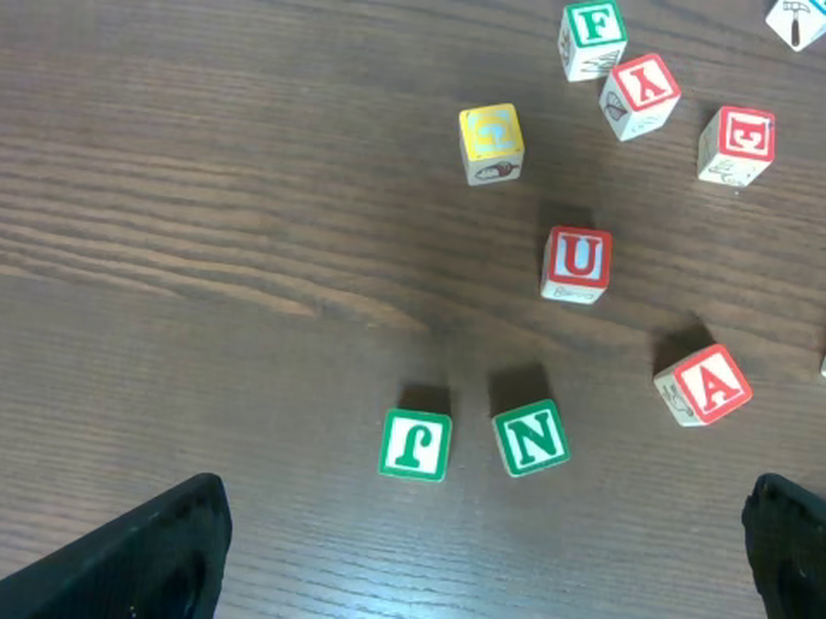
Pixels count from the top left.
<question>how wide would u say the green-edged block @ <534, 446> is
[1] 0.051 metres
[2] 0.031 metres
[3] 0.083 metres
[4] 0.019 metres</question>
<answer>2</answer>
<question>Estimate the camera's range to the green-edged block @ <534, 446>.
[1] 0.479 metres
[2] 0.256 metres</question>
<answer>2</answer>
